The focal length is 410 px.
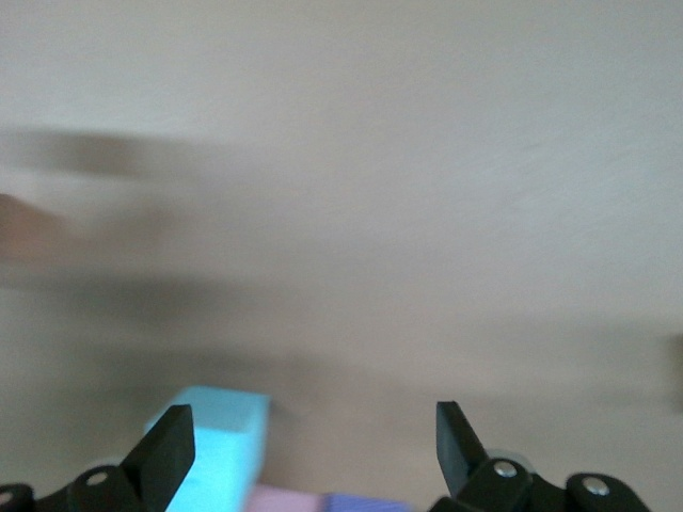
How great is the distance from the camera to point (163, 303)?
31.5cm

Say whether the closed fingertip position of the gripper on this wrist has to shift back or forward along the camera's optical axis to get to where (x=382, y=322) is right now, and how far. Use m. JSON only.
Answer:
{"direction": "forward", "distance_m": 0.145}

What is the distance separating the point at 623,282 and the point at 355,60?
0.253 m

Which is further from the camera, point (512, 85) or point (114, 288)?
point (114, 288)

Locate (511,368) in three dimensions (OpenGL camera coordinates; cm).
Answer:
(12.5, -8.3, -30.7)

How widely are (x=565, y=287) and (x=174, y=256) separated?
0.292 m

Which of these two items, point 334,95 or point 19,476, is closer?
point 334,95

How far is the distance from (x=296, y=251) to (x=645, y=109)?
269 millimetres

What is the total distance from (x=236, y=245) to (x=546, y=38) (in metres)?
0.268

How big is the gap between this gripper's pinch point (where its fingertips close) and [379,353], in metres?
0.152

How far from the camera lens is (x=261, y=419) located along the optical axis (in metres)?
0.310

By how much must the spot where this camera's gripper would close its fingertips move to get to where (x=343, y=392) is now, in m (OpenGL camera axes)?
(0.010, -0.042, -0.150)

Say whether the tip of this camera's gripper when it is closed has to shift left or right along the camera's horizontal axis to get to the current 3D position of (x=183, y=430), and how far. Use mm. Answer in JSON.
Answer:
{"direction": "left", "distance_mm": 44}

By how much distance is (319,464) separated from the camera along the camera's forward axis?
319 millimetres

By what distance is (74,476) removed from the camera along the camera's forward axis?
0.329 m

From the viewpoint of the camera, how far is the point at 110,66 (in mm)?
304

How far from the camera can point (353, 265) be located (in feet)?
1.005

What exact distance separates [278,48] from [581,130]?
0.741 ft

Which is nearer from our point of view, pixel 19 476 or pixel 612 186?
pixel 612 186

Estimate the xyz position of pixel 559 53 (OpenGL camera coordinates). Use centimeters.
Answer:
(15.3, 14.5, -29.0)

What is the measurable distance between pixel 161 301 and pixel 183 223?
62 mm

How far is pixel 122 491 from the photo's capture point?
0.319 feet

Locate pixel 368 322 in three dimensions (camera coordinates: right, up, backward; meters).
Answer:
(0.018, -0.049, -0.309)

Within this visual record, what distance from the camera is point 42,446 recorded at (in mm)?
328

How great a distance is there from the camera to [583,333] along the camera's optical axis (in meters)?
0.304
